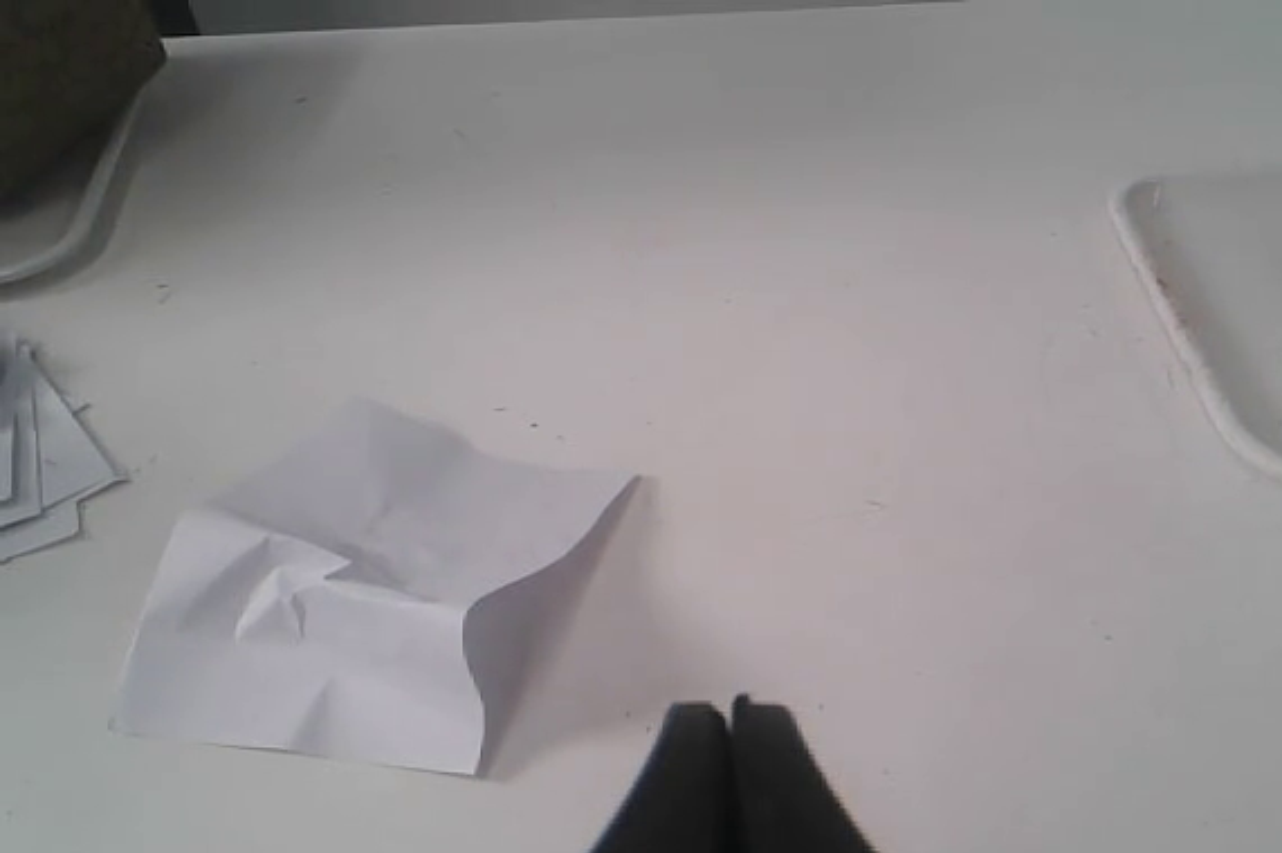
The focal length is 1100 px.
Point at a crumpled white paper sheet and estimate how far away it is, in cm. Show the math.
Pixel: (360, 586)
Opposite edges: (167, 544), (543, 649)
Apparent size = sqrt((543 - 167)^2 + (649 - 544)^2) = 390 px
Physical size ≈ 11.0 cm
Depth = focal length * physical size / apparent size = 1100 * 11.0 / 390 = 31.0 cm
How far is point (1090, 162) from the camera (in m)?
0.497
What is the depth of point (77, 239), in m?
0.474
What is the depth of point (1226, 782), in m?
0.266
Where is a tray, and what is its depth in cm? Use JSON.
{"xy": [1280, 337], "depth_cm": 39.2}
